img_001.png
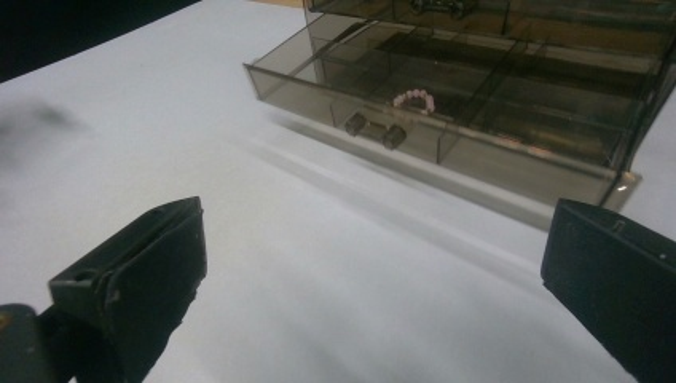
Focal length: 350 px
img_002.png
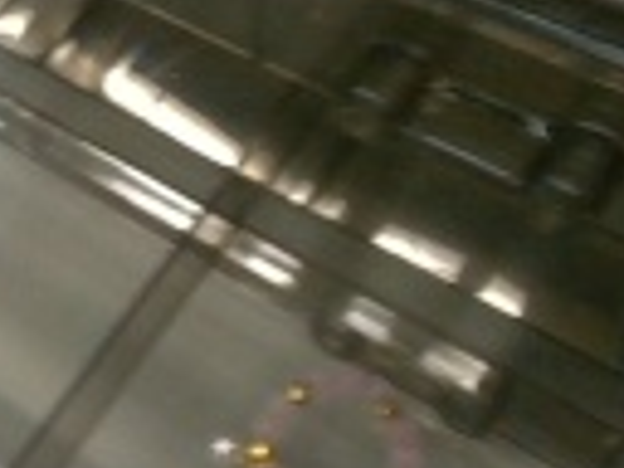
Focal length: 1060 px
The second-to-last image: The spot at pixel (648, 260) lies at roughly 6.3 cm from the camera.
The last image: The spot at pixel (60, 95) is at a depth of 20.2 cm.
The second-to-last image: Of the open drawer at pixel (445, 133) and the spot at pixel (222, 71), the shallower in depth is the open drawer at pixel (445, 133).
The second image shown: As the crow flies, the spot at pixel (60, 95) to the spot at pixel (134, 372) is 5.8 cm.
